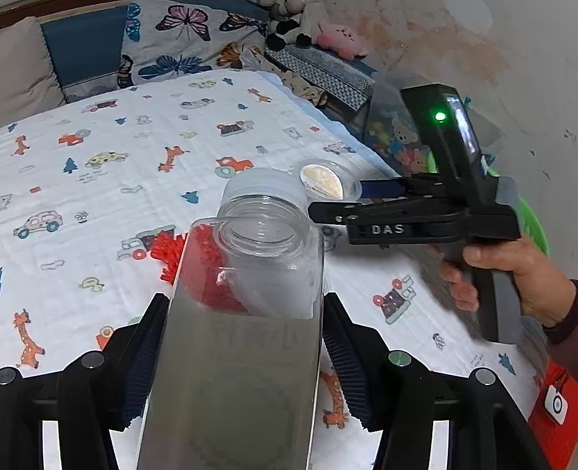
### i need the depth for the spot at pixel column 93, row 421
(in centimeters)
About 5.0 centimeters

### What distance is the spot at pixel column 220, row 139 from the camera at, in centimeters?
About 36.7 centimeters

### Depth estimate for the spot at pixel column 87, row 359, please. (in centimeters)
About 6.9 centimeters

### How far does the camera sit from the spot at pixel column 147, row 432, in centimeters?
About 7.5 centimeters

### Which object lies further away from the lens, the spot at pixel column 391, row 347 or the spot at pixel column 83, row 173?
The spot at pixel column 83, row 173

